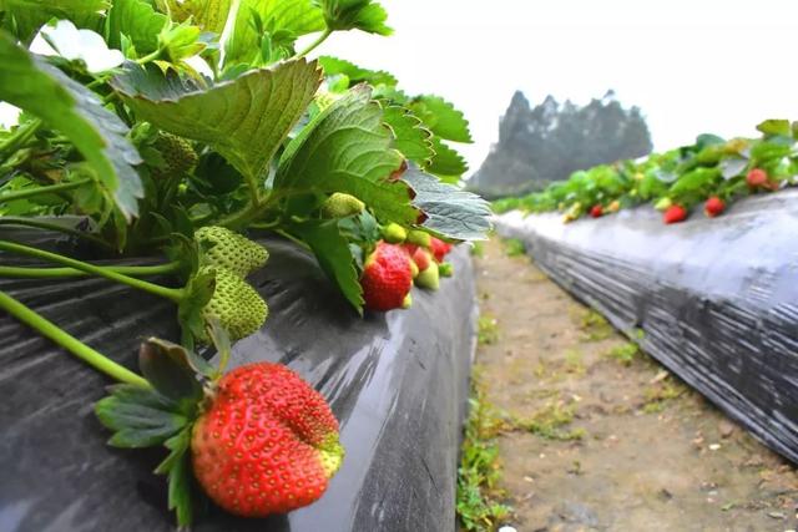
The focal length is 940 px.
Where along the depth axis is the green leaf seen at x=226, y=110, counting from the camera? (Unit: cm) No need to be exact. 27
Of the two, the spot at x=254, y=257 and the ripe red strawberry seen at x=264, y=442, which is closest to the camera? ripe red strawberry seen at x=264, y=442
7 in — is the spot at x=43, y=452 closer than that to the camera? Nope
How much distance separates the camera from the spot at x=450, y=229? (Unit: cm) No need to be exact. 32
